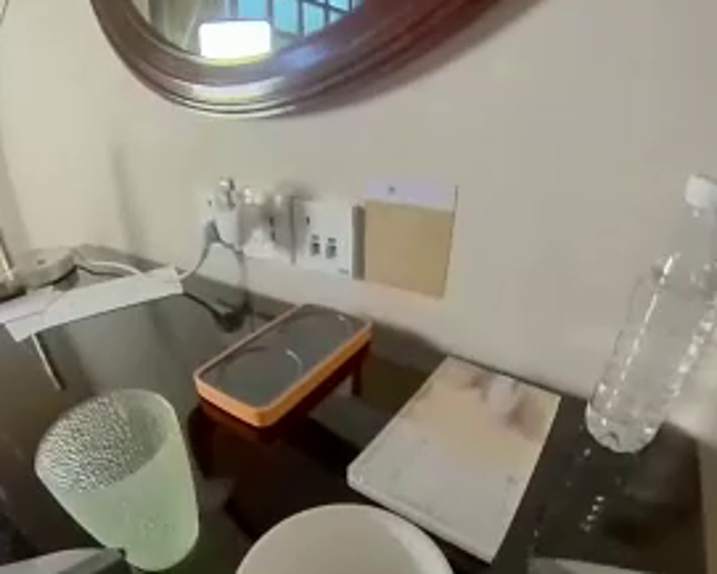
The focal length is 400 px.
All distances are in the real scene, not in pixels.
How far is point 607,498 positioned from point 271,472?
0.843 ft

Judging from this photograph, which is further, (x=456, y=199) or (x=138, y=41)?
(x=138, y=41)

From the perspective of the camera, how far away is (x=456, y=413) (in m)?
0.314

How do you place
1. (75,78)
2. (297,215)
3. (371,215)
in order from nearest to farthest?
(371,215)
(297,215)
(75,78)

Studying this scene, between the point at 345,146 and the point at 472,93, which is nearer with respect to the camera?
the point at 472,93

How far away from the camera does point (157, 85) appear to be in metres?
0.510

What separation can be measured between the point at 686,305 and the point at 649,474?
0.141 meters

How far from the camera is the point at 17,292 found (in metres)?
0.568

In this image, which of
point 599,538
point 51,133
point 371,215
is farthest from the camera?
point 51,133

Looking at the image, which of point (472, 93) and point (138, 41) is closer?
point (472, 93)

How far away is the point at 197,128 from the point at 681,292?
584mm

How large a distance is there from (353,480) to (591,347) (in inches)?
10.18

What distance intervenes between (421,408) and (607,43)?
33.1 cm

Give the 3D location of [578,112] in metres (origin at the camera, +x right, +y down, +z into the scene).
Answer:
(0.178, -0.147, 0.304)

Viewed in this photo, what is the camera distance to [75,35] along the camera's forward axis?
63.1cm

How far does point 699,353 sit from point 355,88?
1.233ft

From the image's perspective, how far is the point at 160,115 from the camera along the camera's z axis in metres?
0.570

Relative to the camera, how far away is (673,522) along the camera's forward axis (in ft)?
0.730

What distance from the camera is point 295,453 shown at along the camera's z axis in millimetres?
290

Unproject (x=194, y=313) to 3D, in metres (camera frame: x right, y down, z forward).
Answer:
(-0.218, 0.031, 0.506)

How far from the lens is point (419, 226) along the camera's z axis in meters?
0.413

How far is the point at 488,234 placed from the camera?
37.8 centimetres

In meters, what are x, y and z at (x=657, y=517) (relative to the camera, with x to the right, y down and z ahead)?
(0.228, 0.160, 0.228)
